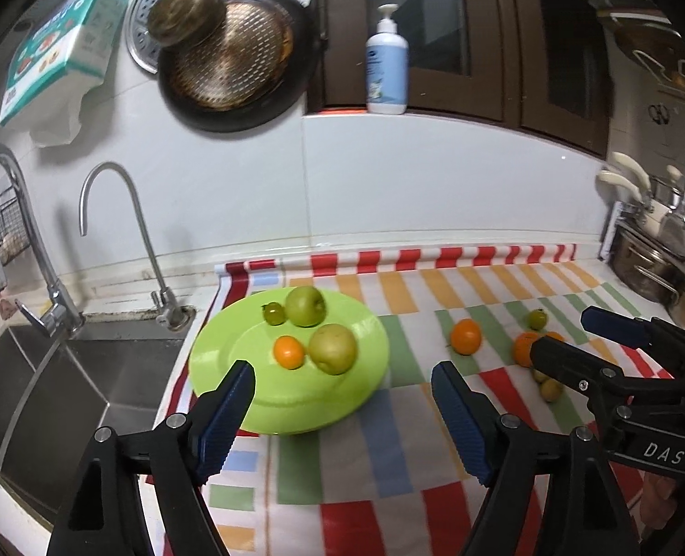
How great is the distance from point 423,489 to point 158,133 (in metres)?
0.535

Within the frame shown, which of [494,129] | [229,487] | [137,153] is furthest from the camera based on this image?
[494,129]

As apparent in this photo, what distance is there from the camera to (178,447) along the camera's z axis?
0.191 ft

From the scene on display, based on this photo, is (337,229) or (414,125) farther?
(337,229)

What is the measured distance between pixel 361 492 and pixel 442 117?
0.519m

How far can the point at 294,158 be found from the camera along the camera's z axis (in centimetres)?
37.2

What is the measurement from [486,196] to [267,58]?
40.1 centimetres

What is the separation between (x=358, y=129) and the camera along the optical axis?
35.9cm

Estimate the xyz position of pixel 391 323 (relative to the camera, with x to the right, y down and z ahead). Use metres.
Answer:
(0.063, 0.057, 0.349)

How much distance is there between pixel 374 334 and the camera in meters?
0.310

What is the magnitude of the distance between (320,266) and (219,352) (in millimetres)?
210

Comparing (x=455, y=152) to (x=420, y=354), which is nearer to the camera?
(x=420, y=354)

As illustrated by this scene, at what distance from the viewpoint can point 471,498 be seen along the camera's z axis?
156 millimetres

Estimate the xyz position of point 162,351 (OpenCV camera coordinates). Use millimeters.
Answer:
(-257, 101, 332)

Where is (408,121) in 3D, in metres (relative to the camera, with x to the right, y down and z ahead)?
(0.096, -0.229, 0.358)

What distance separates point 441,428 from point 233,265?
36.2cm

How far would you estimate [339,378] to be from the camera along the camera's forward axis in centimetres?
26.7

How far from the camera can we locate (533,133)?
42.5cm

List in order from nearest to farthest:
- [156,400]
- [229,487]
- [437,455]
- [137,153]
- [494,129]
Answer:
[229,487] → [437,455] → [156,400] → [137,153] → [494,129]

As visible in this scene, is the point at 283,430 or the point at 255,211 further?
the point at 255,211

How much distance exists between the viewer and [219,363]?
277 mm

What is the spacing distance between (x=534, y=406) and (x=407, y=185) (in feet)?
1.143

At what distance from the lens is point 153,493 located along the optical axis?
0.489 ft
